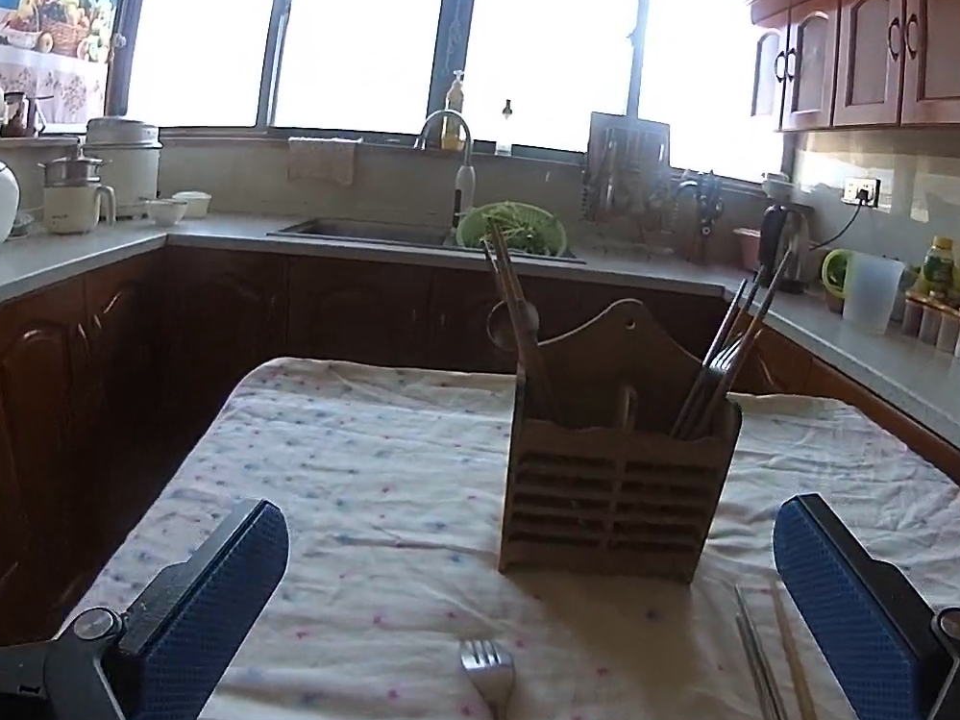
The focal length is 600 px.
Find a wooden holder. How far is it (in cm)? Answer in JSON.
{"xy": [599, 498], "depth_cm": 36.8}
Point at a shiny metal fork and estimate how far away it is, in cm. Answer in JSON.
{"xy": [486, 663], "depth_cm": 28.1}
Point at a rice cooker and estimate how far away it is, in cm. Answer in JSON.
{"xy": [129, 147], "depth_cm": 139.4}
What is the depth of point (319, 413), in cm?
57.7
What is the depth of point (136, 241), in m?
1.15
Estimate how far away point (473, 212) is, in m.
1.67
